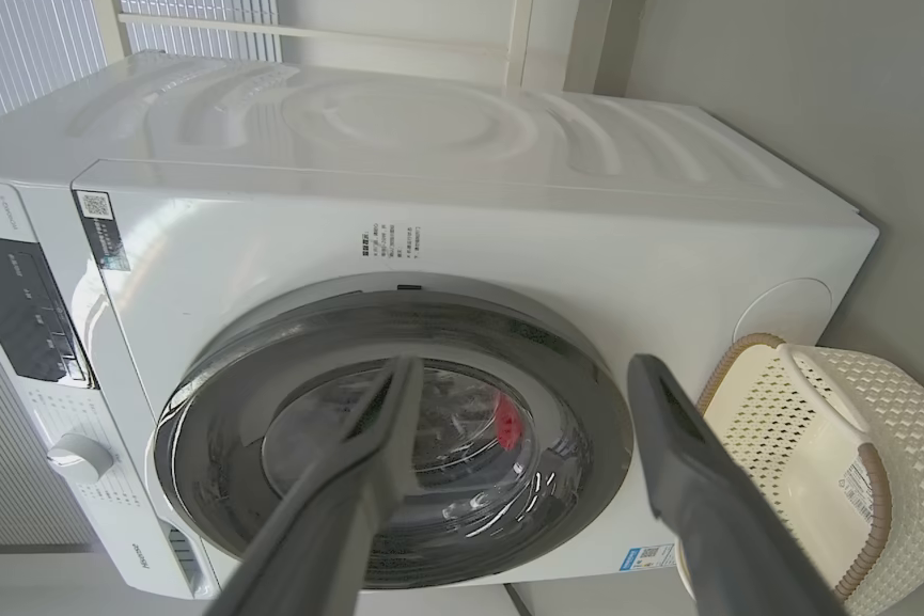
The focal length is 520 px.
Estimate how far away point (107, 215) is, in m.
0.389
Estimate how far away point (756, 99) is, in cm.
72.6
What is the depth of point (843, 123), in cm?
57.8
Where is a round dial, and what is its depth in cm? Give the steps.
Location: (79, 457)
Endpoints: (61, 439), (100, 478)
Span in pixels = √((100 - 61)² + (478 - 439)²) = 55 px
Actual span ≈ 5.5 cm
Depth = focal length · actual span / span in pixels = 520 · 5.5 / 55 = 52.0 cm
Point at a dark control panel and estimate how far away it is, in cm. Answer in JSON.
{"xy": [19, 306], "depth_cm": 42.5}
